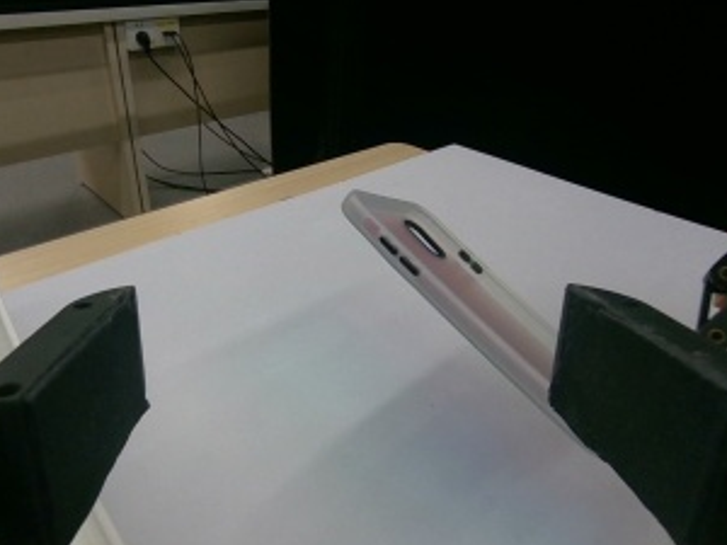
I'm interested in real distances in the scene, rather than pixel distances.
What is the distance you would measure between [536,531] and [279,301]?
0.708 feet

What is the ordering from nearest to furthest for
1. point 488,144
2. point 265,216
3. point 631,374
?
1. point 631,374
2. point 265,216
3. point 488,144

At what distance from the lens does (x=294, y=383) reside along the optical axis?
0.310 meters

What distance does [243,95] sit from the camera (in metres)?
1.833

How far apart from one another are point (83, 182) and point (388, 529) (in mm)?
2191

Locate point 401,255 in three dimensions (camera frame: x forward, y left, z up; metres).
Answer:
(0.212, -0.014, 0.007)

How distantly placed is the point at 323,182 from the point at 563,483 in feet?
1.434

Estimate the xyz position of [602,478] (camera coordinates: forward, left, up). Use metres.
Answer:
(0.276, -0.119, -0.103)

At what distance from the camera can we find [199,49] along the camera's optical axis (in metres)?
1.645

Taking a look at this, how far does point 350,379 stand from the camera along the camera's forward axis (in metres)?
0.319

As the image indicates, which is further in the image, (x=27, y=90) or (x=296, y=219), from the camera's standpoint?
(x=27, y=90)

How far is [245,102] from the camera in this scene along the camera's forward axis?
1.853m

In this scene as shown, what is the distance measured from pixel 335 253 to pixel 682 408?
1.250 feet

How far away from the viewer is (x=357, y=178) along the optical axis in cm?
59.1

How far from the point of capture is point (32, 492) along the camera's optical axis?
0.060m

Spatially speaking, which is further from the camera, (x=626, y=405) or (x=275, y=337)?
(x=275, y=337)

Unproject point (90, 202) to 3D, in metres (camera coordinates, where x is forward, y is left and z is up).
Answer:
(1.934, 1.059, 0.274)

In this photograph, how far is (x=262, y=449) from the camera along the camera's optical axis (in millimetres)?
267

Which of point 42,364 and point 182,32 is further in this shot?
point 182,32

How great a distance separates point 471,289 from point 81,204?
2.036m

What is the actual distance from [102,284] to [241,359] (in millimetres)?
141

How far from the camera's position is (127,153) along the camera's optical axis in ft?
5.379

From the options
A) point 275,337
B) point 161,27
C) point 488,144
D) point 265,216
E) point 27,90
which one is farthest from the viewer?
point 161,27
